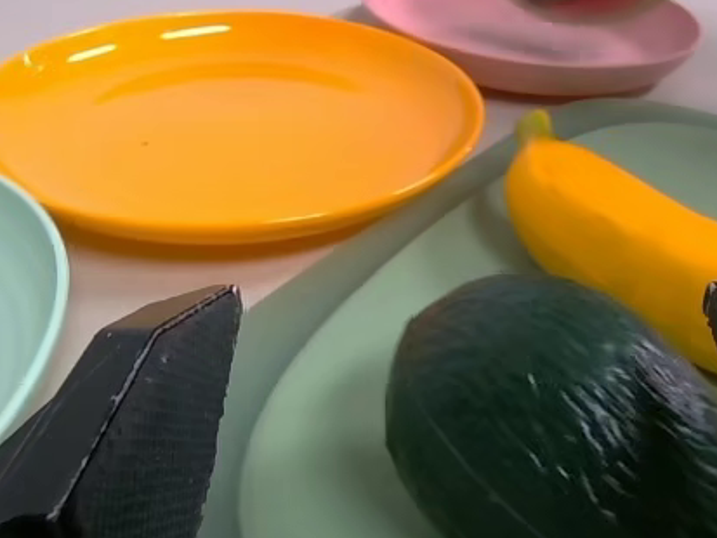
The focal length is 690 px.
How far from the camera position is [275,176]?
0.840 ft

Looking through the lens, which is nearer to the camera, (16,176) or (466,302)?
(466,302)

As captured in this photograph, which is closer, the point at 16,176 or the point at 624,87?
the point at 16,176

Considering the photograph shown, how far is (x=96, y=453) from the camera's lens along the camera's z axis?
6.3 centimetres

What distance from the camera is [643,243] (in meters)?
0.18

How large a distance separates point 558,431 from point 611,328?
0.02m

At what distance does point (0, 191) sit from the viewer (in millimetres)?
208

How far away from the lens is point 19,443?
6.6 cm

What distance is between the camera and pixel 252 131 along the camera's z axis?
287 mm

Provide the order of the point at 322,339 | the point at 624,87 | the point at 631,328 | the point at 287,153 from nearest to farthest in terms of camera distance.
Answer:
the point at 631,328
the point at 322,339
the point at 287,153
the point at 624,87

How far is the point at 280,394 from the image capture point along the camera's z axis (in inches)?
6.48

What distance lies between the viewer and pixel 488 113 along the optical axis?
1.020ft

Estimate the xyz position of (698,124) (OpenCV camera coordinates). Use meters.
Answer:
(0.158, -0.067, 0.303)

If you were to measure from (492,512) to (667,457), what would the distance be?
2.8 centimetres

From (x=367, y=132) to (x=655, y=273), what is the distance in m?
0.15

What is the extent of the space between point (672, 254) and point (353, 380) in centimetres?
9.0

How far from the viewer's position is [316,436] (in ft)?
0.51

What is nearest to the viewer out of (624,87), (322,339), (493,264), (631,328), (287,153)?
(631,328)

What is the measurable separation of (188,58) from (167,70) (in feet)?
0.06

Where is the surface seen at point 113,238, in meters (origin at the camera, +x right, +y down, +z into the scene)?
(-0.077, -0.010, 0.224)

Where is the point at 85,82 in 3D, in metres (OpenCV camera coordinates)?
(-0.122, -0.084, 0.313)

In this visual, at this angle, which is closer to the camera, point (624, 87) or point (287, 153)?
point (287, 153)
